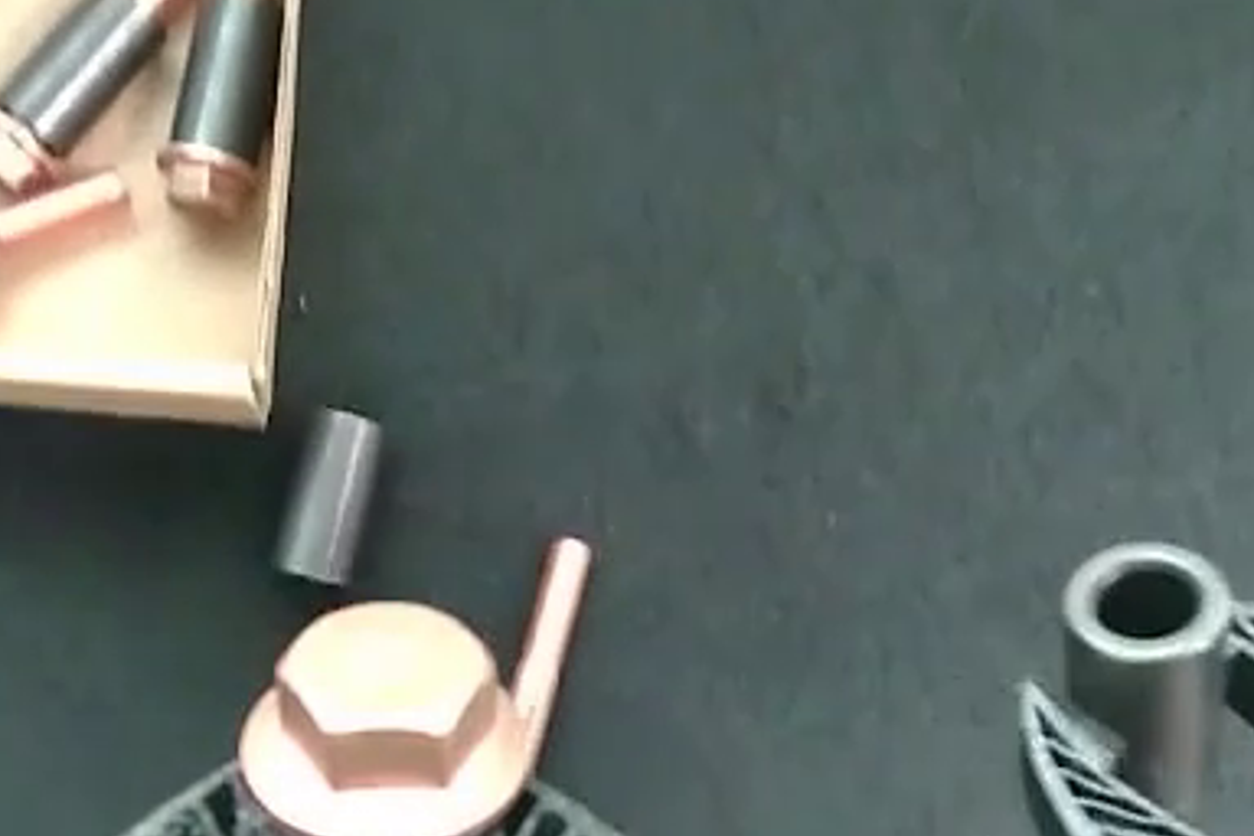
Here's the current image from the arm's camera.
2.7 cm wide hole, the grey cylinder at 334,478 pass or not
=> yes
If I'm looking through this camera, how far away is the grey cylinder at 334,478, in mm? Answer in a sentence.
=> The estimated depth of the grey cylinder at 334,478 from the camera is 305 mm.
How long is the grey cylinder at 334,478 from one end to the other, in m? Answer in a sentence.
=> The object referred to as the grey cylinder at 334,478 is roughly 0.035 m long.
